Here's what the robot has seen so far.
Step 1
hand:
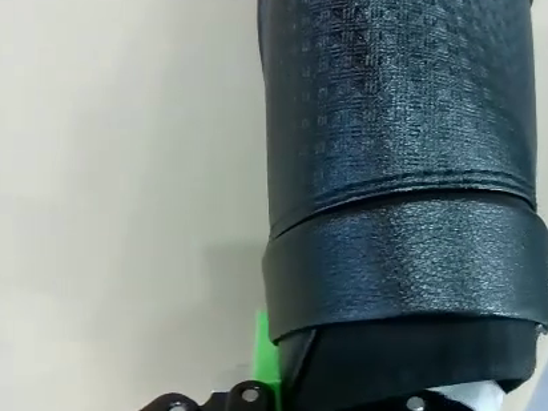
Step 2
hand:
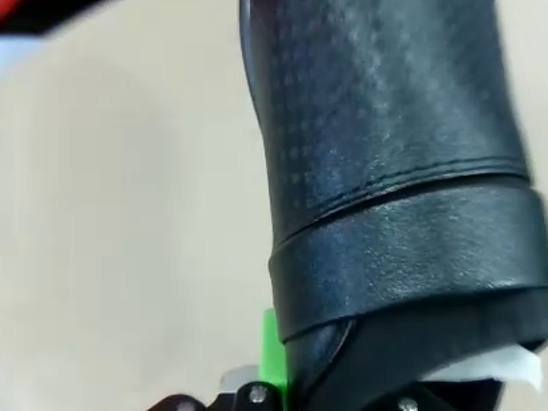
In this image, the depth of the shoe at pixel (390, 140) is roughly 96 millimeters.
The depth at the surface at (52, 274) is 401 millimeters.
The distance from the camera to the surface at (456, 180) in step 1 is 89 millimeters.
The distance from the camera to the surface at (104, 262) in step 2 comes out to 391 millimeters.
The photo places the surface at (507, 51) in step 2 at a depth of 320 millimeters.
